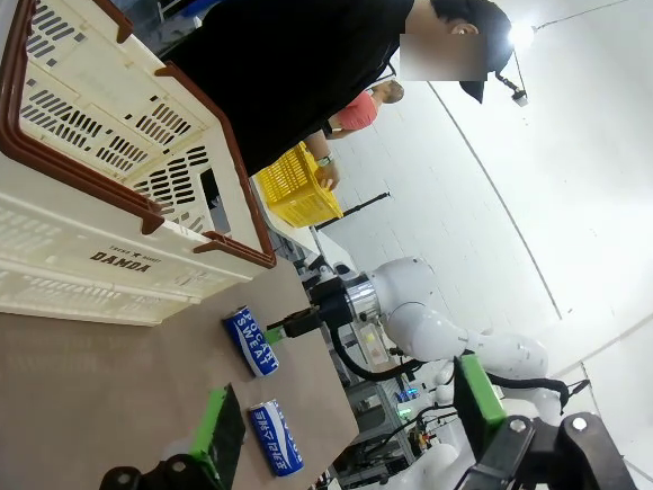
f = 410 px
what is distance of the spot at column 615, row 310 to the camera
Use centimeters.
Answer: 351 centimetres.
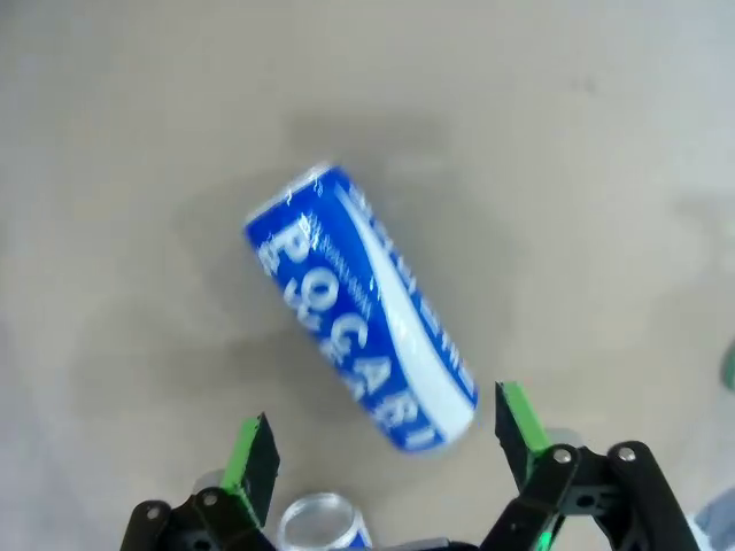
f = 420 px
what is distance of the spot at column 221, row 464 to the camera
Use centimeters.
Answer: 21 centimetres.
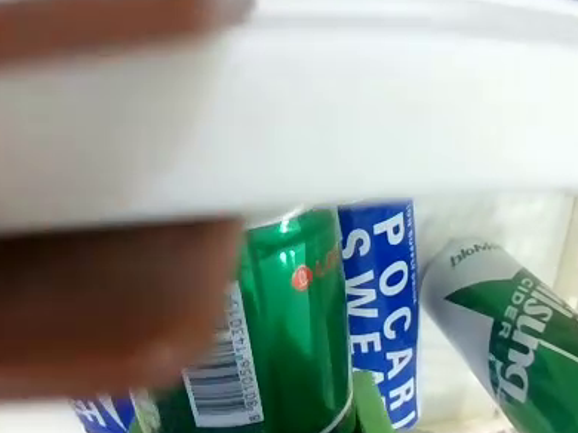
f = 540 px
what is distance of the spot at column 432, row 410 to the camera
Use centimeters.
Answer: 32 centimetres.
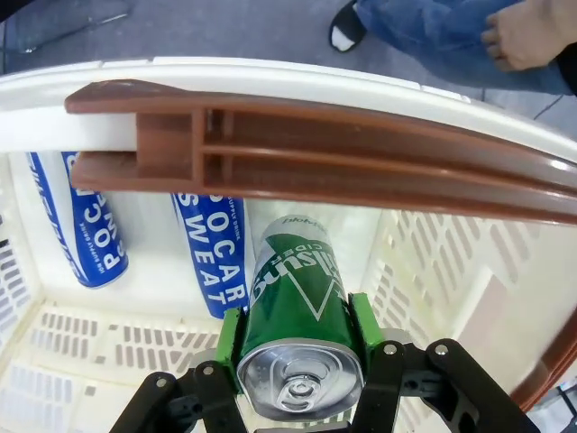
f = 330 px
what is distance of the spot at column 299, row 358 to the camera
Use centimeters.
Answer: 11 centimetres.
